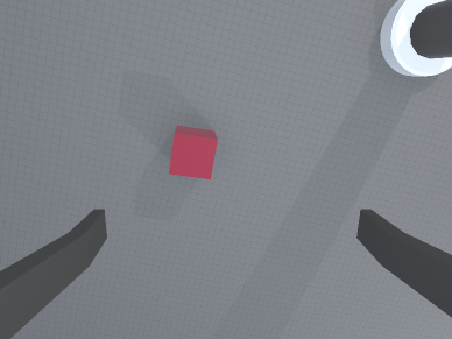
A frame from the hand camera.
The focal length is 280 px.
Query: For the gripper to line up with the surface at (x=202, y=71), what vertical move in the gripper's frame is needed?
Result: 2.6 in up
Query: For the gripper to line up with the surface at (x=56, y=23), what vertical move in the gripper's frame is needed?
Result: 4.4 in up
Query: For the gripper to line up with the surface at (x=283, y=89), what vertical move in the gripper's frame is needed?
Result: 1.8 in up
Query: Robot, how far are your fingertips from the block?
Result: around 6.2 in
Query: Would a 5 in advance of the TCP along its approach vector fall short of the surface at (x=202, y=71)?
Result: yes
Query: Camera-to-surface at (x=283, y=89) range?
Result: around 12.1 in
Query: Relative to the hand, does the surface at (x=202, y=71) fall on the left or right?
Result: left
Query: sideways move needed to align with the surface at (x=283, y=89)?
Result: 2.8 in to the right
